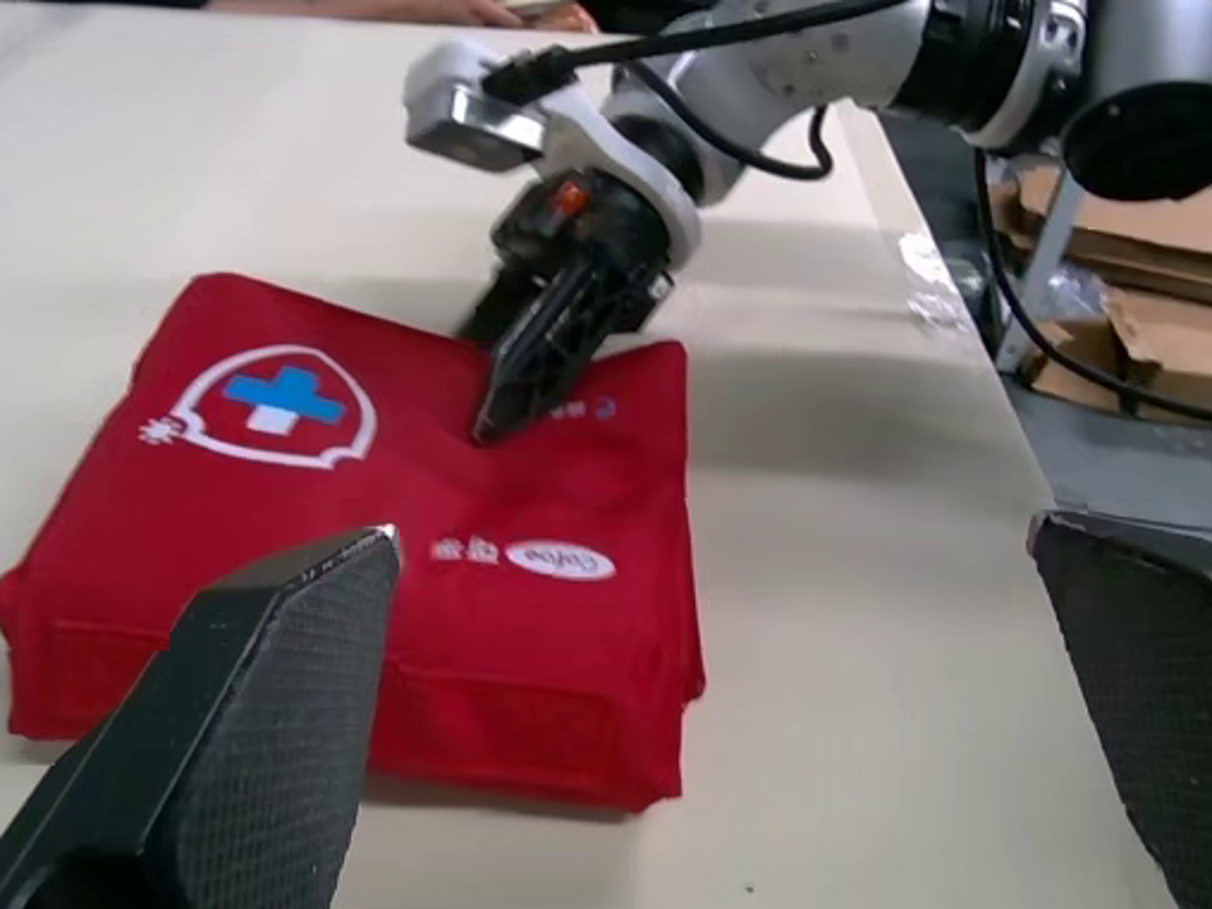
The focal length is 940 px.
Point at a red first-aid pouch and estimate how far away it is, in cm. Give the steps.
Pixel: (280, 422)
Opposite edges: (60, 498), (691, 575)
Apparent size = √((691 - 60)² + (575 - 498)²) = 636 px
Actual size ≈ 16.7 cm
Depth = focal length · actual size / apparent size = 940 · 16.7 / 636 = 24.7 cm
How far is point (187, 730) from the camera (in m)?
0.062
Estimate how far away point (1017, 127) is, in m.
0.349
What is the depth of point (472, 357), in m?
0.315
